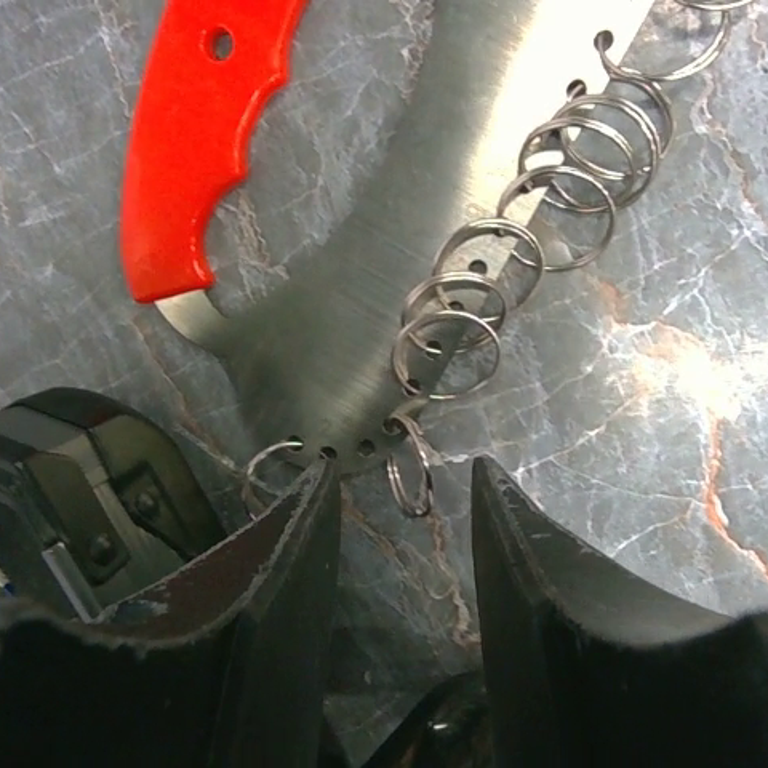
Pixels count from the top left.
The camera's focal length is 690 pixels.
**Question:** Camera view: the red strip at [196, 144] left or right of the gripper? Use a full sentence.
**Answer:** Aligning the TCP with the red strip at [196, 144] requires a shift to the left.

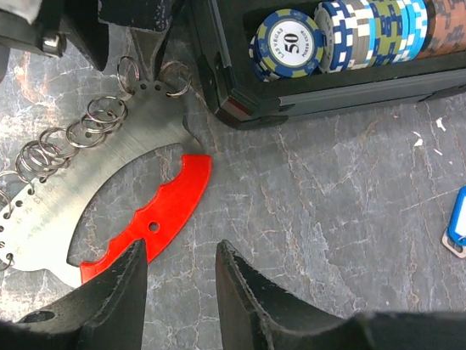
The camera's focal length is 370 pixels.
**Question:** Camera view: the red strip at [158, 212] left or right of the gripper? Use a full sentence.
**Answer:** Aligning the TCP with the red strip at [158, 212] requires a shift to the left.

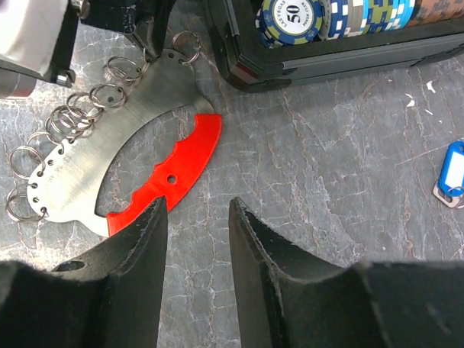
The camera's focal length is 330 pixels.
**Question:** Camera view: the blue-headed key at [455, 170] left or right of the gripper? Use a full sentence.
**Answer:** Aligning the TCP with the blue-headed key at [455, 170] requires a shift to the right.

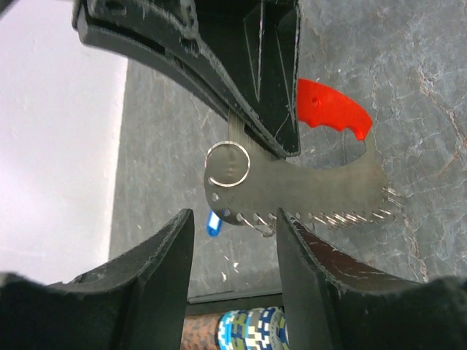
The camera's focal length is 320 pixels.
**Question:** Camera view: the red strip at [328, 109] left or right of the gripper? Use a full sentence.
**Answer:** Aligning the TCP with the red strip at [328, 109] requires a shift to the right.

